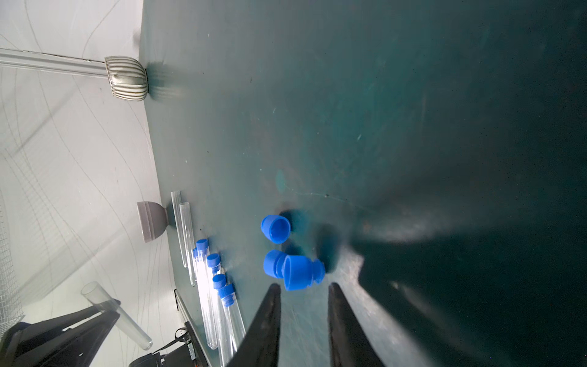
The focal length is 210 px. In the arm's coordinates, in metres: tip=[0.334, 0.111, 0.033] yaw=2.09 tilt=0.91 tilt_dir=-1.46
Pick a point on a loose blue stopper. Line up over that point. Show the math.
Loose blue stopper: at (302, 273)
Going straight down, the gripper lands at: (335, 275)
Error right in the picture ≈ -0.006 m
Error up in the picture ≈ 0.005 m
Picture right, in the arm's axes = (cos(yaw), sin(yaw)) = (cos(2.09), sin(2.09)) = (-0.496, 0.868)
Picture up, in the arm's axes = (-sin(yaw), cos(yaw)) = (-0.868, -0.496)
Move = error right × picture right + error up × picture up = -0.006 × (-0.496, 0.868) + 0.005 × (-0.868, -0.496) = (-0.001, -0.008) m
New position = tip + move = (0.334, 0.111) + (-0.001, -0.008) = (0.333, 0.103) m
Length of the move = √((-0.001)² + (-0.008)²) = 0.008 m
Lined up before the move (within 0.02 m)? 0.008 < 0.02, so yes
